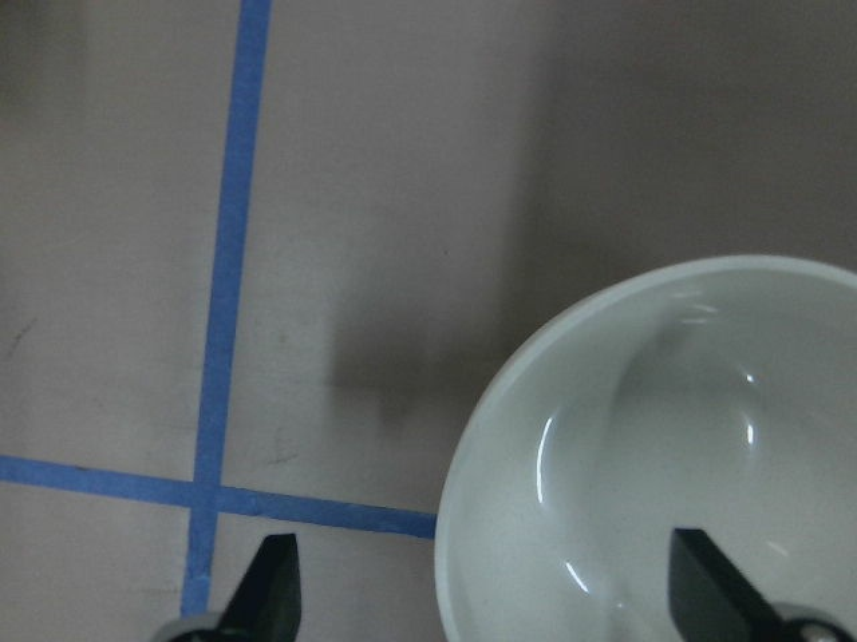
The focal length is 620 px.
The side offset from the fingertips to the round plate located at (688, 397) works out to 8 cm right.
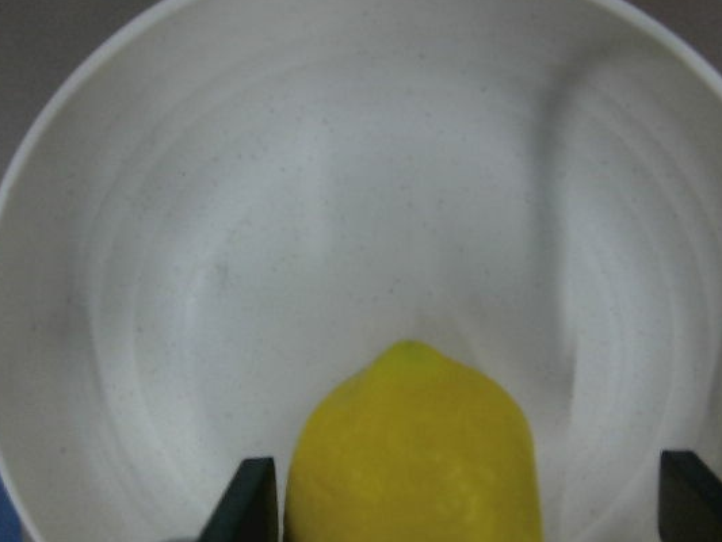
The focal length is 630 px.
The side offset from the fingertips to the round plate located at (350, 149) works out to 3 cm left.
